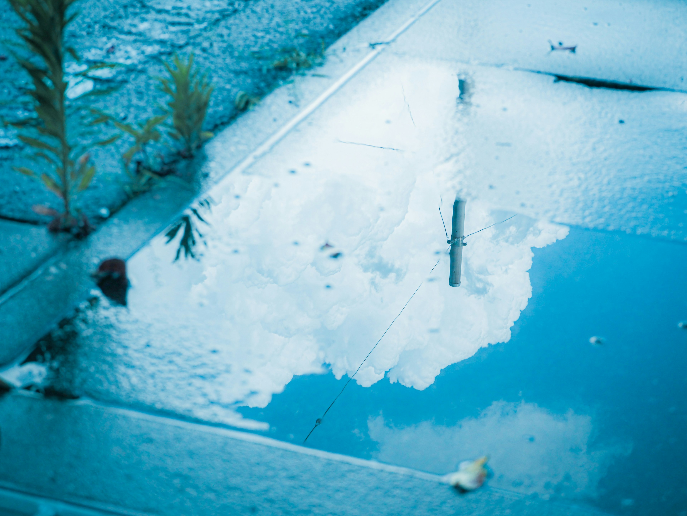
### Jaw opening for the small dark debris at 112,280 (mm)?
21

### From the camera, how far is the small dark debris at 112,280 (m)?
0.535

